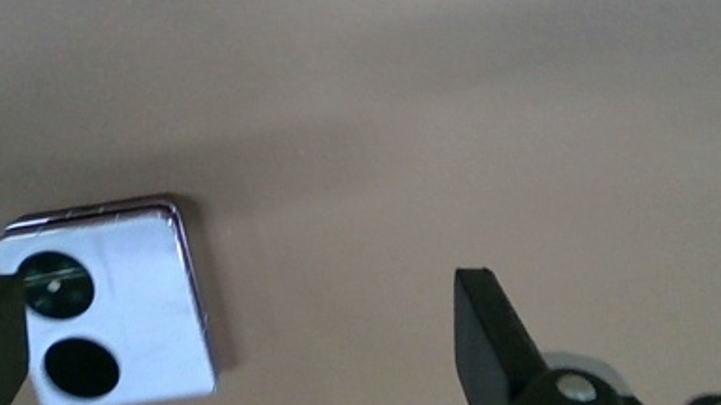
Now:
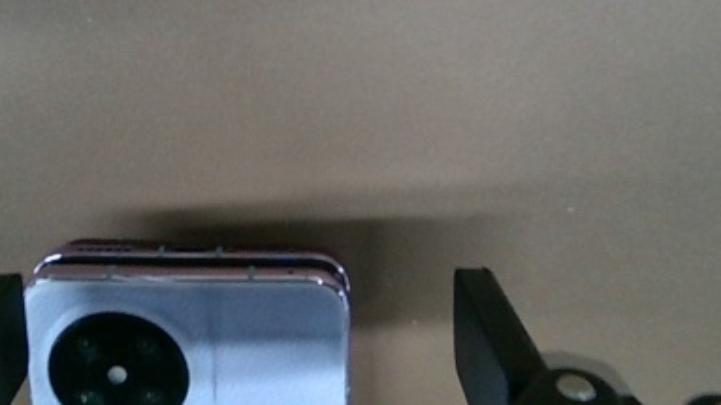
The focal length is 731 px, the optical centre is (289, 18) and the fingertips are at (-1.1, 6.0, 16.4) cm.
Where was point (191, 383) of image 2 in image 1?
[95, 281]
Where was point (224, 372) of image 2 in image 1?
[111, 272]
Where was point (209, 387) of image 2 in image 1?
[105, 282]
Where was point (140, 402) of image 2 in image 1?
[71, 299]
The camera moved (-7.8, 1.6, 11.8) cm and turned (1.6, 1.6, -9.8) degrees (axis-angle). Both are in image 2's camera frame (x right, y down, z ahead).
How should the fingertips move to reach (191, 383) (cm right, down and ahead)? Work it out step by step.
In image 1: (95, 281)
Lens distortion: small
Without the rotation = (95, 281) rotated by (-1.6, -1.6, 9.8) degrees = (26, 267)
Disparity in x = 26 − 191 = -165 px
Pixels from centre = 26 − 289 = -263 px
Depth = (focal length × move right − pixels from centre × move ahead) ÷ disparity = (731 × (-7.8) − (-263) × 11.8) ÷ (-165) = (-5701.8 − (-3103.4)) ÷ (-165) = -2598.4 ÷ (-165) = 15.7 cm
Right of the camera = (x − centre x) × depth ÷ focal length = (191 − 289) × 15.7 ÷ 731 = -2.1 cm
Down from the camera = (y − centre y) × depth ÷ focal length = (383 − 18) × 15.7 ÷ 731 = 7.8 cm
From the fingertips = (right, down, depth) − fingertips = (-2.1, 7.8, 15.7) − (-1.1, 6.0, 16.4) = (-1.0, 1.8, -0.7) cm
Between the fingers? no
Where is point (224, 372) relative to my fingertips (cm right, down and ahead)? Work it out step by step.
In image 1: (111, 272)
Lens distortion: small
Without the rotation = (111, 272) rotated by (-1.6, -1.6, 9.8) degrees = (44, 261)
Disparity in x = 44 − 224 = -180 px
Pixels from centre = 44 − 289 = -245 px
Depth = (focal length × move right − pixels from centre × move ahead) ÷ disparity = (731 × (-7.8) − (-245) × 11.8) ÷ (-180) = (-5701.8 − (-2891)) ÷ (-180) = -2810.8 ÷ (-180) = 15.6 cm
Right of the camera = (x − centre x) × depth ÷ focal length = (224 − 289) × 15.6 ÷ 731 = -1.4 cm
Down from the camera = (y − centre y) × depth ÷ focal length = (372 − 18) × 15.6 ÷ 731 = 7.6 cm
From the fingertips = (right, down, depth) − fingertips = (-1.4, 7.6, 15.6) − (-1.1, 6.0, 16.4) = (-0.3, 1.6, -0.8) cm
Between the fingers? maybe
